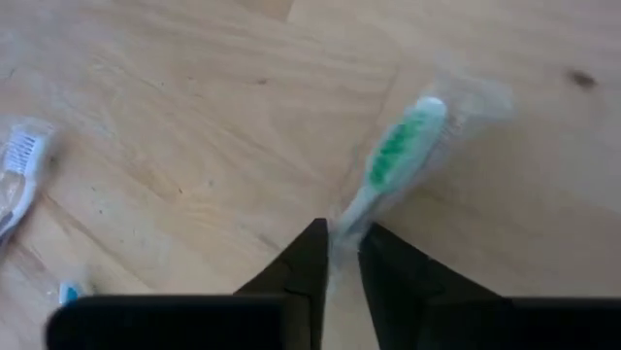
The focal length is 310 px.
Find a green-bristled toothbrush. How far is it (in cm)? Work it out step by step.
Pixel: (395, 161)
Edge pixels: (347, 238), (436, 98)
Apparent size = √((436 − 347)² + (238 − 98)²) = 166 px
True size ≈ 4.7 cm
Distance = focal length × true size / apparent size = 310 × 4.7 / 166 = 8.8 cm
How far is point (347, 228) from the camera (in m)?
0.093
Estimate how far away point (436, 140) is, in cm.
8.5
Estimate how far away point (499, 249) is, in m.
0.087
